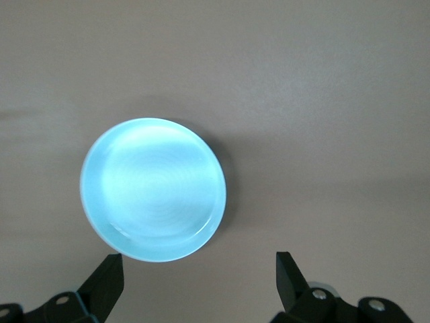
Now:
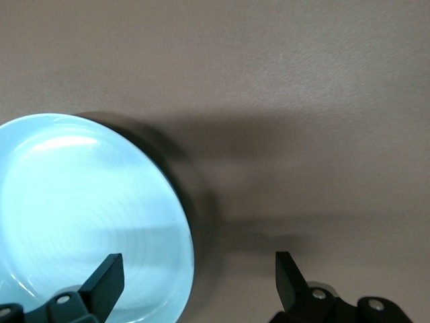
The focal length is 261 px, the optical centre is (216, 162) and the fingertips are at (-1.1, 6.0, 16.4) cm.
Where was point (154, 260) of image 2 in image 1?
[198, 206]
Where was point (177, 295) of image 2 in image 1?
[210, 224]
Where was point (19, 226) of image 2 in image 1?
[114, 185]
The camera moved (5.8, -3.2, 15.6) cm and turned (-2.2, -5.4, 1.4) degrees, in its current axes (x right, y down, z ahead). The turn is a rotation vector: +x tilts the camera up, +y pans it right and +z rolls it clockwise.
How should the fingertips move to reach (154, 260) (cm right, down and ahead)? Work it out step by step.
In image 1: (198, 206)
Lens distortion: small
With the camera's turn undone = (198, 206) rotated by (2.2, 5.4, -1.4) degrees = (224, 196)
Parallax in x = 224 - 154 = 70 px
Pixels from centre = 224 - 216 = 8 px
Depth = (focal length * move right - pixels from centre * move ahead) / parallax = (261 * 5.8 - 8 * 15.6) / 70 = (1513.8 - 124.8) / 70 = 1389 / 70 = 19.8 cm
Right of the camera = (x - centre x) * depth / focal length = (154 - 216) * 19.8 / 261 = -4.7 cm
Down from the camera = (y - centre y) * depth / focal length = (260 - 162) * 19.8 / 261 = 7.4 cm
Offset = (right, down, depth) - fingertips = (-4.7, 7.4, 19.8) - (-1.1, 6.0, 16.4) = (-3.6, 1.4, 3.4) cm
Would the fingertips close on that exact spot? no
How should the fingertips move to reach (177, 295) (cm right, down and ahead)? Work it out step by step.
In image 1: (210, 224)
Lens distortion: small
With the camera's turn undone = (210, 224) rotated by (2.2, 5.4, -1.4) degrees = (236, 213)
Parallax in y = 213 - 295 = -82 px
Pixels from centre = 213 - 162 = 51 px
Depth = (focal length * move down - pixels from centre * move ahead) / parallax = (261 * (-3.2) - 51 * 15.6) / (-82) = (-835.2 - 795.6) / (-82) = -1630.8 / (-82) = 19.9 cm
Right of the camera = (x - centre x) * depth / focal length = (177 - 216) * 19.9 / 261 = -3.0 cm
Down from the camera = (y - centre y) * depth / focal length = (295 - 162) * 19.9 / 261 = 10.1 cm
Offset = (right, down, depth) - fingertips = (-3.0, 10.1, 19.9) - (-1.1, 6.0, 16.4) = (-1.9, 4.1, 3.5) cm
Would the fingertips close on that exact spot? no
